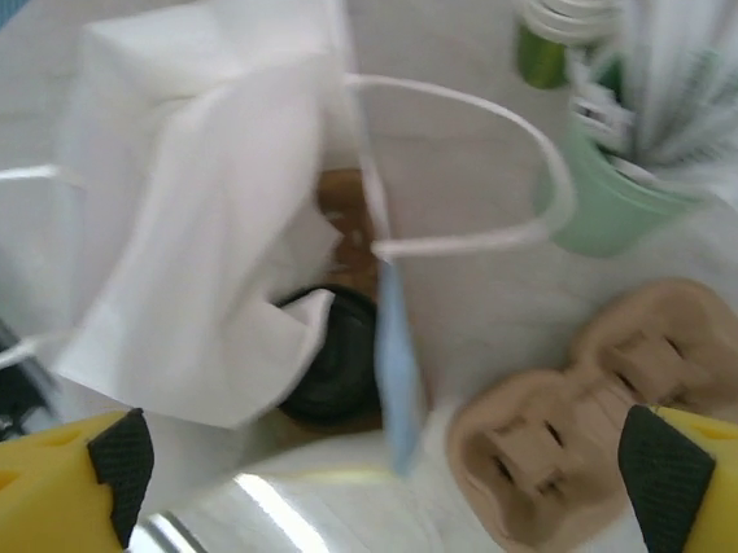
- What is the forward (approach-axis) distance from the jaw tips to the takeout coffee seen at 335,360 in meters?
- around 0.180 m
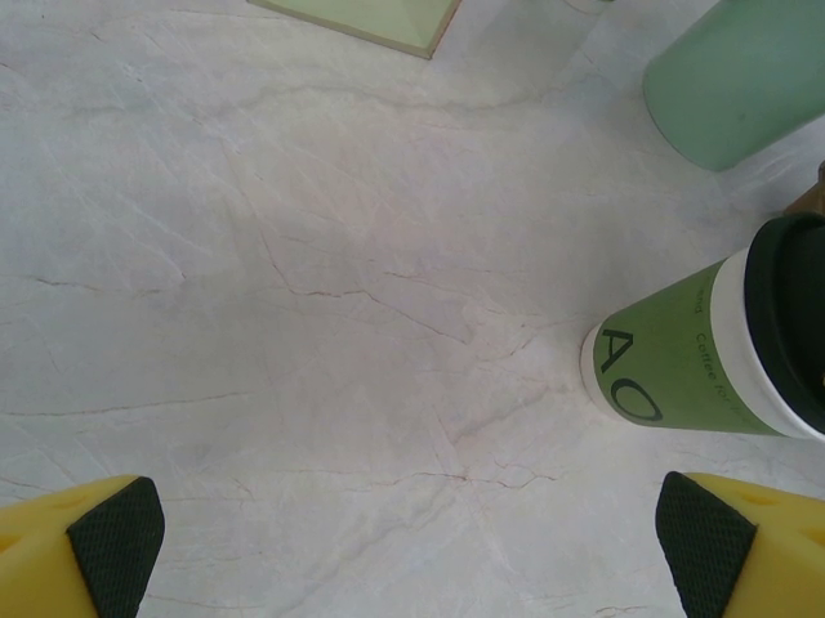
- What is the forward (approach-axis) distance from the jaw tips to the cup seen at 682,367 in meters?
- around 0.114 m
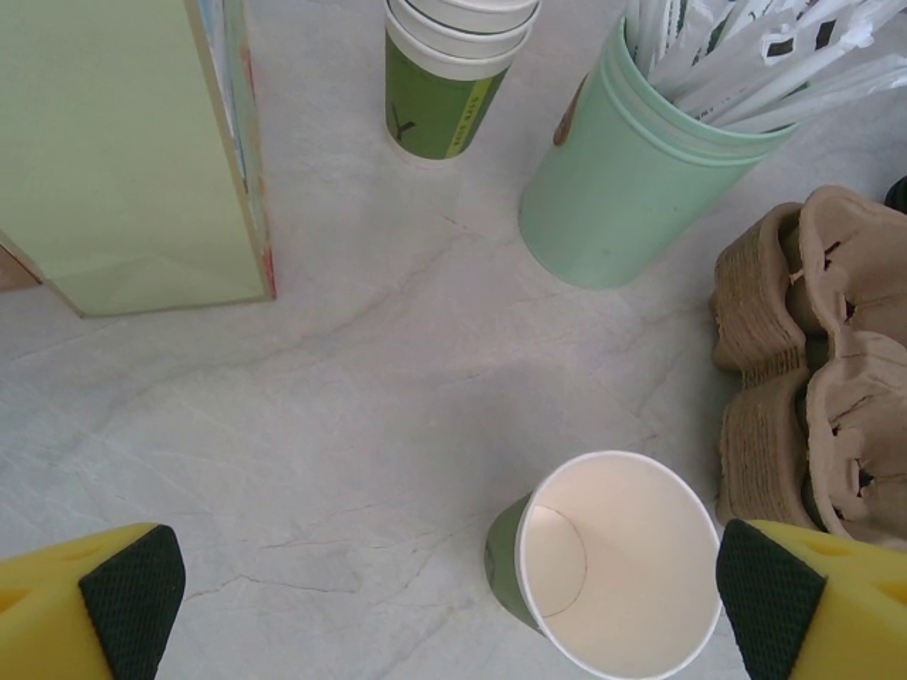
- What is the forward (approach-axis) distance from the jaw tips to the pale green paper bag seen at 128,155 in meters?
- around 0.151 m
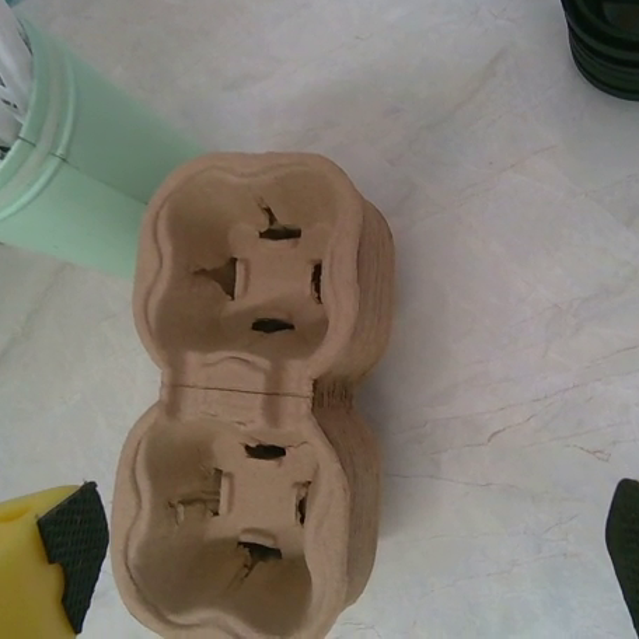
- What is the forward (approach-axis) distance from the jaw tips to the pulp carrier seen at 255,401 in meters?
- around 0.119 m
